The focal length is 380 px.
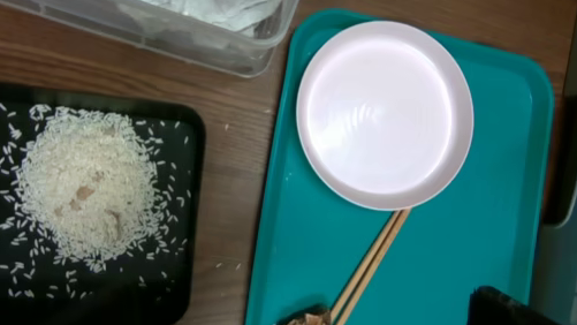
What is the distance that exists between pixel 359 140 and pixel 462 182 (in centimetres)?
12.7

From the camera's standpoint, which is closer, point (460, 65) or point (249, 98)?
point (249, 98)

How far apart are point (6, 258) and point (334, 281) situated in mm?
291

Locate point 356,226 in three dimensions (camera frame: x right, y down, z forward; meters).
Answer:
(0.069, 0.065, 0.377)

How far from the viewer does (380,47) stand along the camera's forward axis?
0.378 meters

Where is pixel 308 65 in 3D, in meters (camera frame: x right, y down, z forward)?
(0.020, -0.096, 0.373)

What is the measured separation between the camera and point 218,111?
0.360 metres

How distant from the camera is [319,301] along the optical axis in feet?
1.208

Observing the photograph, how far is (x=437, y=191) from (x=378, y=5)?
204 millimetres

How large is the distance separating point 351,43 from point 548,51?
252mm

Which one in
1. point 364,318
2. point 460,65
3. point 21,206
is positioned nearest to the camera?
point 21,206

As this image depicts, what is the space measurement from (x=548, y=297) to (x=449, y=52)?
288mm

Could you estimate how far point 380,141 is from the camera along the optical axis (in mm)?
379

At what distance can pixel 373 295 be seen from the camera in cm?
37.7

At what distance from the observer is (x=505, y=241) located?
40.4 centimetres

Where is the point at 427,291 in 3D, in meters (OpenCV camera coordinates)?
(0.148, 0.136, 0.387)

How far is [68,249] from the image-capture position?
1.086ft

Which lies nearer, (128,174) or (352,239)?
(128,174)

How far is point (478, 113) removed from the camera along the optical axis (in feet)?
1.323

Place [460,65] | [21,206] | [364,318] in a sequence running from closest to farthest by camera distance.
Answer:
[21,206] < [364,318] < [460,65]

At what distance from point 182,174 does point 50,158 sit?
11.0cm

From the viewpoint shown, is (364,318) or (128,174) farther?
(364,318)

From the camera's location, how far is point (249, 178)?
363 millimetres
